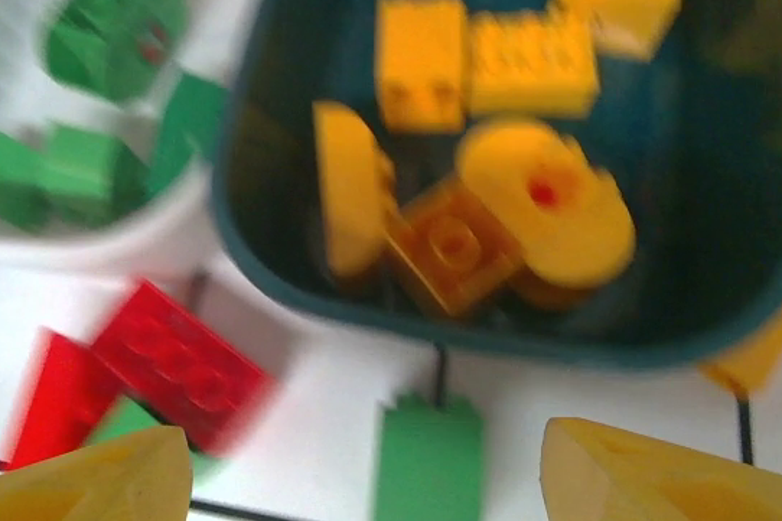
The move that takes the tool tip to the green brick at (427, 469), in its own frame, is 20 millimeters right, 60 millimeters down and 51 millimeters forward.
